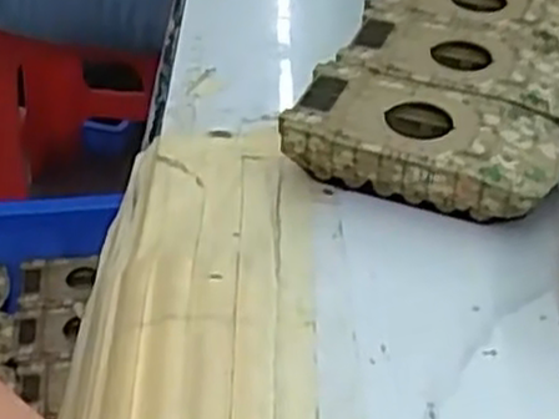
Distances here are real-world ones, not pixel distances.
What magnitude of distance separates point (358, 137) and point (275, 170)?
0.040 m

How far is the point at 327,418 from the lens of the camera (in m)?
0.261

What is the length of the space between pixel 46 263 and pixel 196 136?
36.0 cm

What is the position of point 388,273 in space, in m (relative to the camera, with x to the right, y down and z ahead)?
(0.037, 0.021, 0.308)

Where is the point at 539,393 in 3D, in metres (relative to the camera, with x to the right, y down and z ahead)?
(0.076, 0.054, 0.270)

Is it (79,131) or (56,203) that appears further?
(79,131)

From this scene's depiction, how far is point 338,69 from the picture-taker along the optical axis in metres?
0.355

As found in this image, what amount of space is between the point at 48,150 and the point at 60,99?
0.580 ft

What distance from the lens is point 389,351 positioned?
28.3cm

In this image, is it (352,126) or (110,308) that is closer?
(110,308)

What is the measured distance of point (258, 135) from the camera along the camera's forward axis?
363 mm

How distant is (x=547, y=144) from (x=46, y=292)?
0.443 m

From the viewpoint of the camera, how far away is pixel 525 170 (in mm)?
316

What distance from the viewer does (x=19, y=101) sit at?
1.489 metres

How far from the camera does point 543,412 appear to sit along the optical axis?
0.869 ft

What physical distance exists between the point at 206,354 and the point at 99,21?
29.23 inches

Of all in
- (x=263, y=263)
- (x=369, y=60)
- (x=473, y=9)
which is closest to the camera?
(x=263, y=263)

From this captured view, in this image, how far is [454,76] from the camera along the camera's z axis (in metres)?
0.359

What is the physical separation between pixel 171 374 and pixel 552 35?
8.77 inches

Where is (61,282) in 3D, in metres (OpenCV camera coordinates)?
(-0.162, 0.054, 0.679)

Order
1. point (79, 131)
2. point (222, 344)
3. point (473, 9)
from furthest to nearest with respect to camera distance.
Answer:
point (79, 131) > point (473, 9) > point (222, 344)

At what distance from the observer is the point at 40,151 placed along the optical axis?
5.282 feet

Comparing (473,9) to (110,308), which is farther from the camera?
(473,9)
